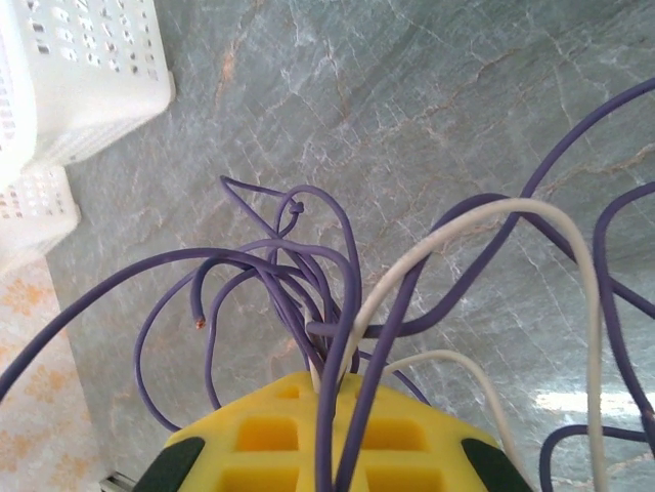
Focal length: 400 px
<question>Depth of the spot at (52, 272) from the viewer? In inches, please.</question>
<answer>23.6 inches</answer>
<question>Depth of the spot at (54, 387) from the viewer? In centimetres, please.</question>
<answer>62.3 centimetres</answer>
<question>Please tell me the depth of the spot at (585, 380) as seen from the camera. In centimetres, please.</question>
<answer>15.0 centimetres</answer>
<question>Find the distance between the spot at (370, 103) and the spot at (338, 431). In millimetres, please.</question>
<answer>158 millimetres</answer>
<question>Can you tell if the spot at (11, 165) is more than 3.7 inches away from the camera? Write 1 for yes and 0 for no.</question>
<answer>1</answer>
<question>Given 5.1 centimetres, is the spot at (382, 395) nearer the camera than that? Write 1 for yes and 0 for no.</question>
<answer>0</answer>
